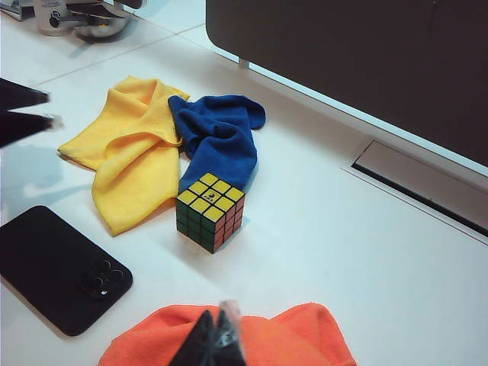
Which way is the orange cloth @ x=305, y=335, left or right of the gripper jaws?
right
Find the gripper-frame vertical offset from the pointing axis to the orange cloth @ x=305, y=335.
down: 20.6 centimeters
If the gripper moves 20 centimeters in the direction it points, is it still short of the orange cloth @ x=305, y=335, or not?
no
